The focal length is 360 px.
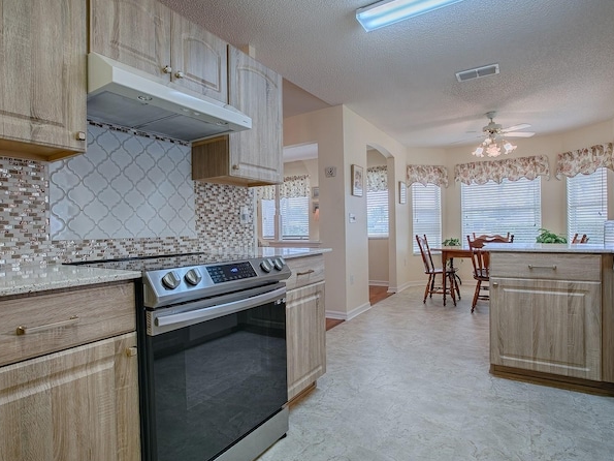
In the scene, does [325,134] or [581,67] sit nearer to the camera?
[581,67]

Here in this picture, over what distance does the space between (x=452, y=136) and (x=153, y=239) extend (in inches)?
201

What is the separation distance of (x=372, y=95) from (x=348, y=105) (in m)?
0.40

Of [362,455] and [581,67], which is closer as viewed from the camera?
[362,455]

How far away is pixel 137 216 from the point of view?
198 centimetres

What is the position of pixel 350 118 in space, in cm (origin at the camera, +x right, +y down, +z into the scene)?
(52, -135, 438)

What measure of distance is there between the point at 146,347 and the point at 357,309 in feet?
11.2

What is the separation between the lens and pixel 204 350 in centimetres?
142

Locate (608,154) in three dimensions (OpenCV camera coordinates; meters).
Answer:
(4.05, -1.02, 4.93)

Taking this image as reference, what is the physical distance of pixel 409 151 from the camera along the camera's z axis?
660 centimetres

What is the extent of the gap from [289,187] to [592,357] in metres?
5.57

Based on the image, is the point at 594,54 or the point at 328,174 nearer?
the point at 594,54

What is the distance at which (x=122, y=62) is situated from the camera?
1.54 m

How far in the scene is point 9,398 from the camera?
38.2 inches

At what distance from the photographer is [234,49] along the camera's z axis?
2.10 m

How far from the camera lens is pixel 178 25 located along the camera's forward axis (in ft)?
5.82

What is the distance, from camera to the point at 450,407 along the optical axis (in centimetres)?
212

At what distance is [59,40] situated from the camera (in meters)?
1.34

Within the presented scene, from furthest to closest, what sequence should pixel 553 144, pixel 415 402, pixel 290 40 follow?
pixel 553 144 > pixel 290 40 > pixel 415 402

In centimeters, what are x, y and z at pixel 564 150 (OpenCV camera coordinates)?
(394, -122, 559)

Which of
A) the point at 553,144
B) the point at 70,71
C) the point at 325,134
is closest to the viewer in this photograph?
the point at 70,71

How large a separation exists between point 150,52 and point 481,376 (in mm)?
2823

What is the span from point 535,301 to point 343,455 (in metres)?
1.62
